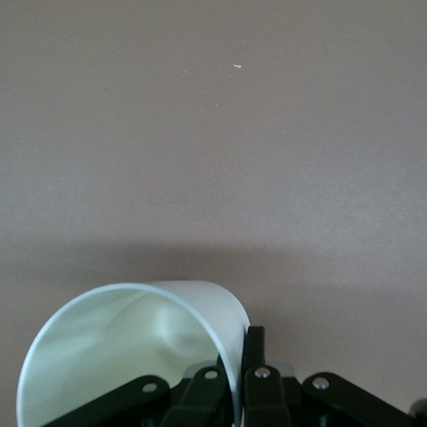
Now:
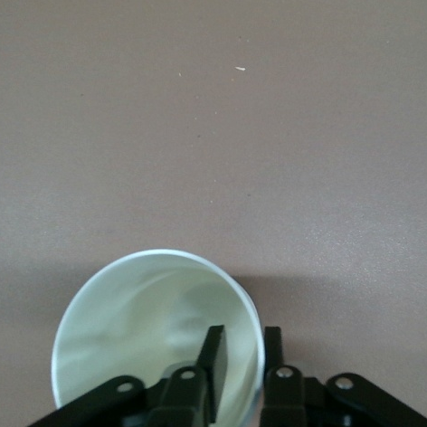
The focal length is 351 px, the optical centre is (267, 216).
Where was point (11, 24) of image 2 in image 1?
[40, 27]
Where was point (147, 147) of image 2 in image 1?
[160, 135]
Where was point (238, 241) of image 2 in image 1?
[237, 212]
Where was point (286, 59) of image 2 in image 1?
[276, 57]
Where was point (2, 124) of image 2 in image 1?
[38, 115]
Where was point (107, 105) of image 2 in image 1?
[125, 98]
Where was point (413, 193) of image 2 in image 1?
[380, 172]
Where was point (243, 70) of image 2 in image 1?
[240, 67]
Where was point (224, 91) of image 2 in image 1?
[224, 86]
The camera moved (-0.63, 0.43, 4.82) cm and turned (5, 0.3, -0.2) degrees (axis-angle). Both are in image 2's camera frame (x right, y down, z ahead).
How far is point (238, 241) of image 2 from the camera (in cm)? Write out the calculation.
Same point in image 1: (237, 212)
Lens distortion: small
Without the rotation = (237, 212) rotated by (-5, -0.3, 0.2) degrees = (235, 243)
Disparity in x = 235 - 238 = -3 px, too small to triangulate
Depth by eye ~ 20.7 cm
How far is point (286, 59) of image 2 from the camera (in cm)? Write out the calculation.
Same point in image 1: (276, 57)
Lens distortion: small
Without the rotation = (276, 57) rotated by (-5, -0.3, 0.2) degrees = (274, 93)
Disparity in y = 93 - 59 = 34 px
Pixels from centre = 93 - 216 = -123 px
Depth = (focal length * move down - pixels from centre * move ahead) / disparity = (351 * 0.43 - (-123) * 4.82) / 34 = (150.93 - (-592.86)) / 34 = 743.79 / 34 = 21.9 cm
